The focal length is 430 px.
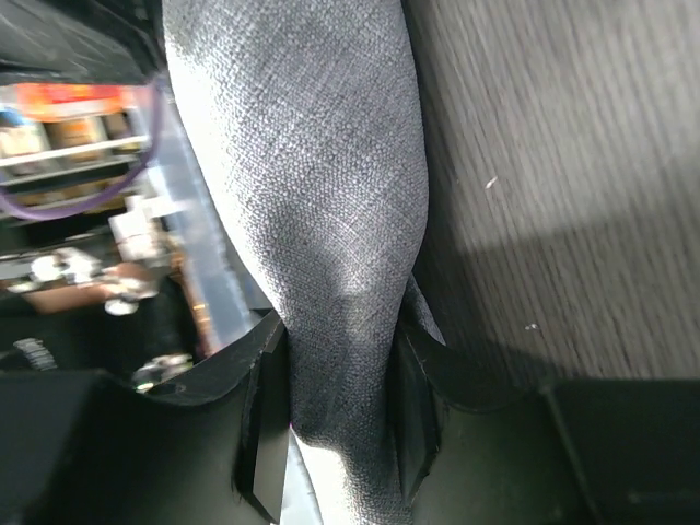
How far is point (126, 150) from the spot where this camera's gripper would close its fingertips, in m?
3.987

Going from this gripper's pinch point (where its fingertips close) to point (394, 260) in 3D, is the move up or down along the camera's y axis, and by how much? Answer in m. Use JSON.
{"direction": "up", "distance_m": 0.018}

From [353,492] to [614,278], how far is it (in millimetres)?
89

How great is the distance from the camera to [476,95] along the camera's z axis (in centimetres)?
9.0

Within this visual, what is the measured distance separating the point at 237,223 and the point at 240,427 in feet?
0.164

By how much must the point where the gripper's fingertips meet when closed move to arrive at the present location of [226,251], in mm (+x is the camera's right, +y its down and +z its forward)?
(-105, -27, 222)

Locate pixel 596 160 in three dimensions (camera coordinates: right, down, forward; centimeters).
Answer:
(4.1, -1.7, 7.2)

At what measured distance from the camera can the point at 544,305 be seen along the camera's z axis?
0.091m

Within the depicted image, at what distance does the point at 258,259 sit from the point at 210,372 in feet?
0.104

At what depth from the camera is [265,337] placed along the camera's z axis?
0.347 ft

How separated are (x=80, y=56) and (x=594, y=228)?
10.0cm

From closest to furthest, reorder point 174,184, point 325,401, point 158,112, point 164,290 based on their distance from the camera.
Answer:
1. point 325,401
2. point 158,112
3. point 174,184
4. point 164,290

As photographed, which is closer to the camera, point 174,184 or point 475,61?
point 475,61

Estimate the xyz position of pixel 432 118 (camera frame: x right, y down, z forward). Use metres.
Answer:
(0.020, -0.035, 0.104)

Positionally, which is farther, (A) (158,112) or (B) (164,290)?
(B) (164,290)

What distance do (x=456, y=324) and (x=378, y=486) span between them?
5.1cm

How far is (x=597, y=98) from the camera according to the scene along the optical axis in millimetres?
68

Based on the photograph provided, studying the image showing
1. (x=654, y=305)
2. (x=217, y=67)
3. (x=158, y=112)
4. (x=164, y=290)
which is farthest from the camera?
(x=164, y=290)

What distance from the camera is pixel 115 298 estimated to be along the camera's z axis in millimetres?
965

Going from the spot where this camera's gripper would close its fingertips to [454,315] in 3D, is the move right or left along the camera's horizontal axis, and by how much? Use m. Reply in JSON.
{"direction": "right", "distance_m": 0.032}

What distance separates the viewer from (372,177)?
0.323 feet

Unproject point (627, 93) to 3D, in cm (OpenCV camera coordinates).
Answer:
(4.2, -2.6, 6.4)

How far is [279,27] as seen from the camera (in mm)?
88

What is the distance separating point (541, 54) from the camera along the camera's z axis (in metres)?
0.074

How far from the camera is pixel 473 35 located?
0.086 metres

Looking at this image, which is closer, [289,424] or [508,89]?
[508,89]

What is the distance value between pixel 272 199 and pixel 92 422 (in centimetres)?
6.8
